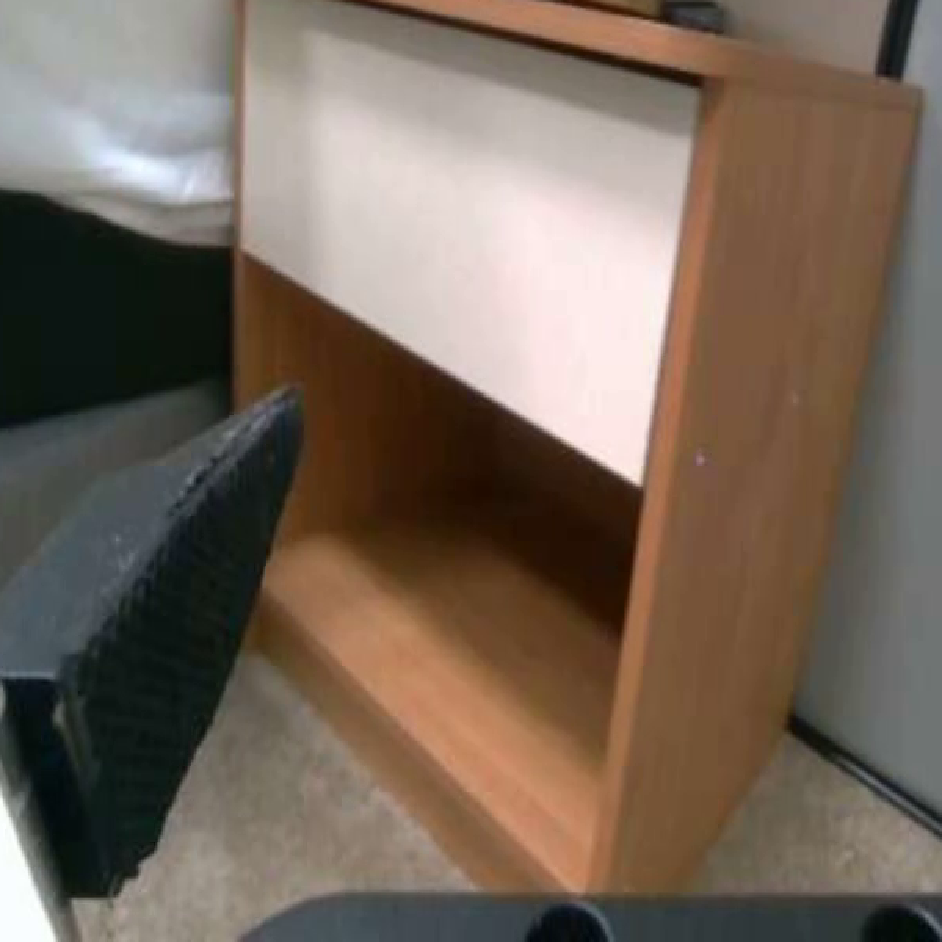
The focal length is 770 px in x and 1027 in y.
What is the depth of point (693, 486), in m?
0.36
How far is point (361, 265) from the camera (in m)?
0.44
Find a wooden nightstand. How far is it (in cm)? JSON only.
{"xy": [569, 364], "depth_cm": 35.4}
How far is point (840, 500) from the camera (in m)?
0.63
